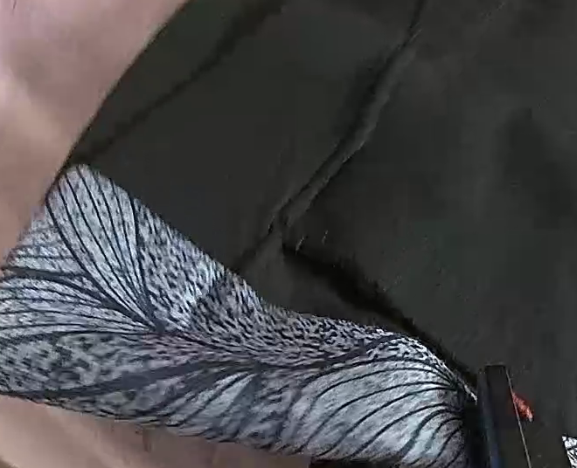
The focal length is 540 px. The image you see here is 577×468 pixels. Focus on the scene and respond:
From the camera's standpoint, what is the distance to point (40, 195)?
0.621 ft

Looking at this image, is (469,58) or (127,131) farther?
(469,58)

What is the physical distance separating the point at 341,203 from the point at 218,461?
0.095m

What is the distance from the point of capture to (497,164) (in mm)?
200

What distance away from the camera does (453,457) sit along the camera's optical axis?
9.0 cm

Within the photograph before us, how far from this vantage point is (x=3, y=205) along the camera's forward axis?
187mm

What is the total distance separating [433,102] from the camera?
205mm

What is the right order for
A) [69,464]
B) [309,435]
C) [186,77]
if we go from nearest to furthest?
[309,435]
[69,464]
[186,77]

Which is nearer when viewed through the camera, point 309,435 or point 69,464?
point 309,435

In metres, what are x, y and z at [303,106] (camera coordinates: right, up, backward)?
(0.005, 0.047, -0.197)

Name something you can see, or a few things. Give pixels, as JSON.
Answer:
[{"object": "blue-grey leaf-patterned waistband", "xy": [192, 338]}]

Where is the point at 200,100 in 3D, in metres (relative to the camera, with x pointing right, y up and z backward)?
(-0.034, 0.048, -0.193)

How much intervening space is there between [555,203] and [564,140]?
3.3cm

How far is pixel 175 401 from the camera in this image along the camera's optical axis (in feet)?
0.339

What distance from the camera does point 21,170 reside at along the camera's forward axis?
191 mm

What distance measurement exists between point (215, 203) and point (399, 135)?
0.240 feet

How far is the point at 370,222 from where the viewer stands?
18.3 centimetres

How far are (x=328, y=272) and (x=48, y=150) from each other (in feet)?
0.387
